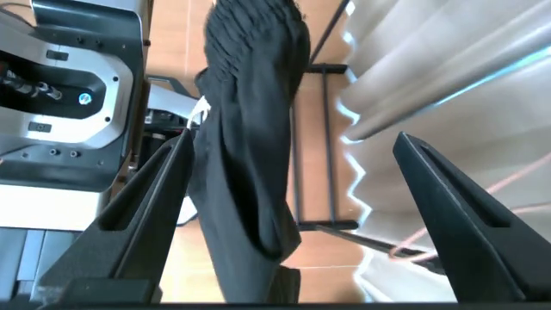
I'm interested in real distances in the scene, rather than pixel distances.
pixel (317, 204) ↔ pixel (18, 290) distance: 1061 millimetres.
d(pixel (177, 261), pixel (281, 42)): 1240 millimetres.
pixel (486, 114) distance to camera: 609 millimetres.
